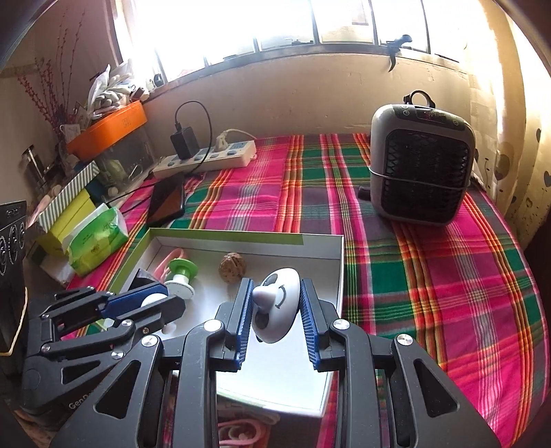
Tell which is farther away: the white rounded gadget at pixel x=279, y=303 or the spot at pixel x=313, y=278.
The spot at pixel x=313, y=278.
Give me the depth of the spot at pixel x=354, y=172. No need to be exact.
~31 centimeters.
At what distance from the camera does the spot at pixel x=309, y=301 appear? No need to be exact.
~10 centimeters.
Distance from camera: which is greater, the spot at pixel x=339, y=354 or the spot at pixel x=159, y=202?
The spot at pixel x=159, y=202.
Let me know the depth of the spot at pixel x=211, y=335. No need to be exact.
~7 centimeters.
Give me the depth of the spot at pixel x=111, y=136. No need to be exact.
~37 centimeters.
